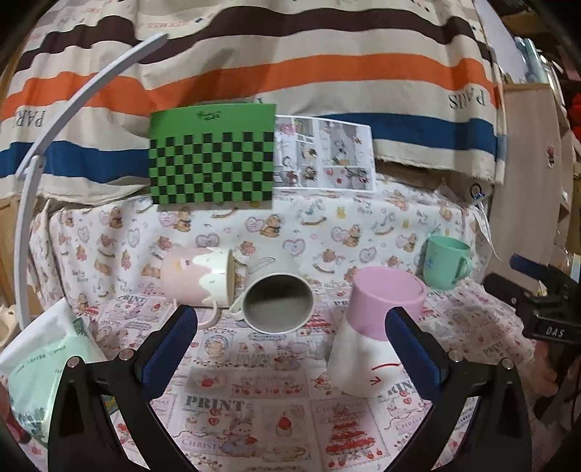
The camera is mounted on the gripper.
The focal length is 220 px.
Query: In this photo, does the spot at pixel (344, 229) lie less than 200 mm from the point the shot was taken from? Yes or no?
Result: No.
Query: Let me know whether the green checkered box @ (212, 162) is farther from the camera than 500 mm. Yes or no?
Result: No.
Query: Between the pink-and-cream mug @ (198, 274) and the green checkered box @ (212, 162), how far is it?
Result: 144 mm.
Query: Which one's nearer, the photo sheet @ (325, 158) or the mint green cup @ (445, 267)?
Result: The mint green cup.
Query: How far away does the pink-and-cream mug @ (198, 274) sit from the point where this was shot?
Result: 255 mm.
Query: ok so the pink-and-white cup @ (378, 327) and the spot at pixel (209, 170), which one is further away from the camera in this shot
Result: The spot at pixel (209, 170).
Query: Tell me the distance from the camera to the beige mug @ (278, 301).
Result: 297 mm.
